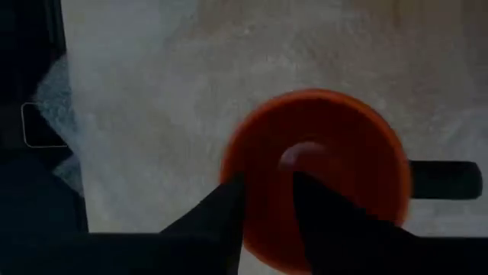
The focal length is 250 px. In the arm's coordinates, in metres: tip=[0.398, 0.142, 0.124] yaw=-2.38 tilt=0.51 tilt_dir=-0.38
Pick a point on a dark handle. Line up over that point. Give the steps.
Dark handle: pixel (444, 179)
Where the gripper would land: (286, 171)
Offset right in the picture ≈ 0.129 m
Offset up in the picture ≈ -0.005 m
Picture right, in the arm's axes = (cos(yaw), sin(yaw)) = (cos(-2.38), sin(-2.38)) = (-0.724, -0.690)
Picture up, in the arm's axes = (-sin(yaw), cos(yaw)) = (0.690, -0.724)
Move = offset right × picture right + offset up × picture up = 0.129 × (-0.724, -0.690) + (-0.005) × (0.690, -0.724) = (-0.097, -0.085) m
Goal = tip + move = (0.398, 0.142) + (-0.097, -0.085) = (0.301, 0.057) m
Length of the move = √((-0.097)² + (-0.085)²) = 0.129 m
Lined up before moving (within 0.02 m)? 0.129 ≥ 0.02, so no
